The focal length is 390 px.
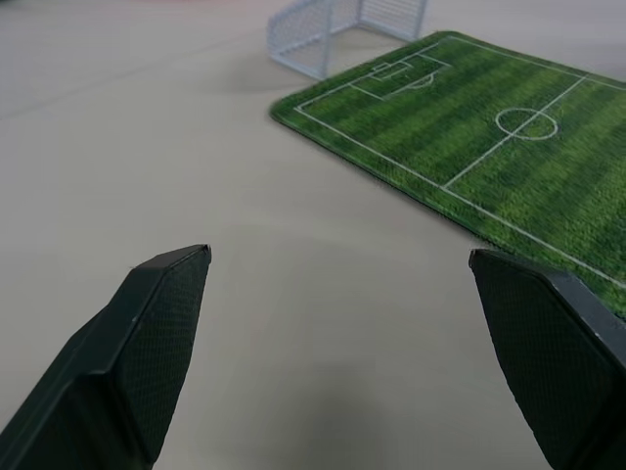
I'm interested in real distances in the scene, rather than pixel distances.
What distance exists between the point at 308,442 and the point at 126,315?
0.067 metres

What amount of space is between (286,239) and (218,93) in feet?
0.479

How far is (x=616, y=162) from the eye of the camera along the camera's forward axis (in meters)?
0.190

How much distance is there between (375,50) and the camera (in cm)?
30.2

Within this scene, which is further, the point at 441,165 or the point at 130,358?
the point at 441,165

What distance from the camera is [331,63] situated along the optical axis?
28.7 centimetres

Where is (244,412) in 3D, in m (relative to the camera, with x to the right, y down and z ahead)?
(-0.019, 0.051, 0.110)

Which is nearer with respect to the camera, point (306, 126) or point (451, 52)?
point (306, 126)

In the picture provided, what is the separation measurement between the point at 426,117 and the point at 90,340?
0.211 metres

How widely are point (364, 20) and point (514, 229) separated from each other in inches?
10.39

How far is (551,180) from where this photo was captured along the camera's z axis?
0.181m

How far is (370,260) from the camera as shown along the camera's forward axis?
15.2 centimetres

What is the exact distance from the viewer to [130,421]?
62mm

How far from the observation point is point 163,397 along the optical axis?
0.073 meters

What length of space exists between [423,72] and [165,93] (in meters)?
0.178

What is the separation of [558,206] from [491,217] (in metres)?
0.033

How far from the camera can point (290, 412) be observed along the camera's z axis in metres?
0.111

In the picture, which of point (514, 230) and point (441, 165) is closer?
point (514, 230)

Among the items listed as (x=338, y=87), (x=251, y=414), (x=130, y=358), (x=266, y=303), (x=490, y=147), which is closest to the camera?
(x=130, y=358)

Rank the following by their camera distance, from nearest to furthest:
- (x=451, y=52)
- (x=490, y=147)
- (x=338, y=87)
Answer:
(x=490, y=147) < (x=338, y=87) < (x=451, y=52)

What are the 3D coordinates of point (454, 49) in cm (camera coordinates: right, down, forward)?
(11.2, -14.4, 29.7)

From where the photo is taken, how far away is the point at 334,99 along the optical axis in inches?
9.56

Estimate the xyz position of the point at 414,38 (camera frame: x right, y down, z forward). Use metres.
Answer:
(0.084, -0.160, 0.312)
